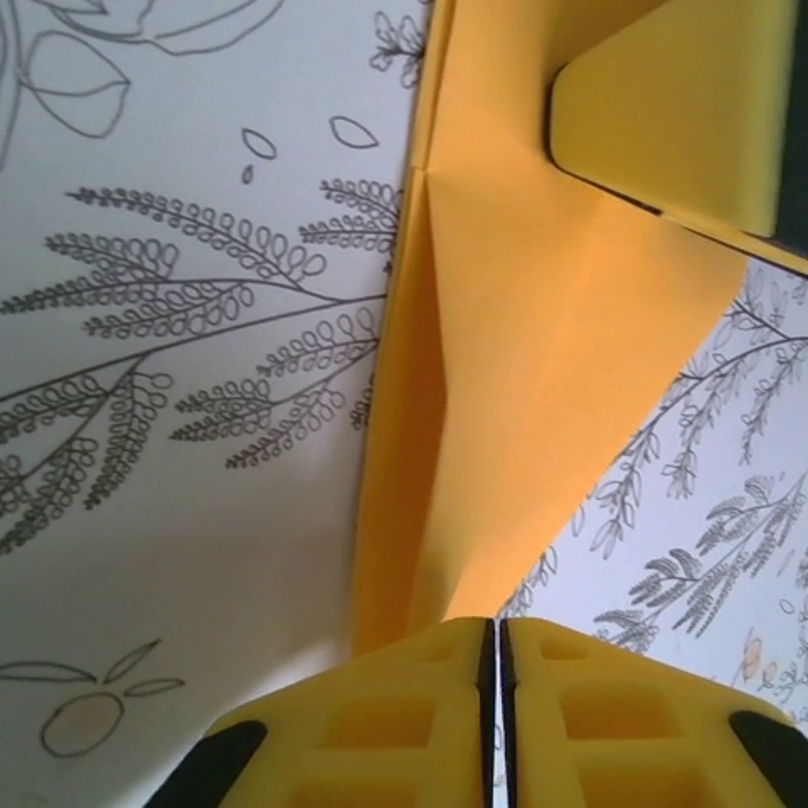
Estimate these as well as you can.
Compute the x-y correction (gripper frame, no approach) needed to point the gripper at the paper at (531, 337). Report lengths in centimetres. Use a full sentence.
Aligning the claw with the paper at (531, 337) in the gripper's own frame takes 0.6 centimetres right and 3.2 centimetres up.
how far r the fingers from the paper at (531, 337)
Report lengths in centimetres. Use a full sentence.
The paper at (531, 337) sits 5.1 centimetres from the gripper's fingertips.
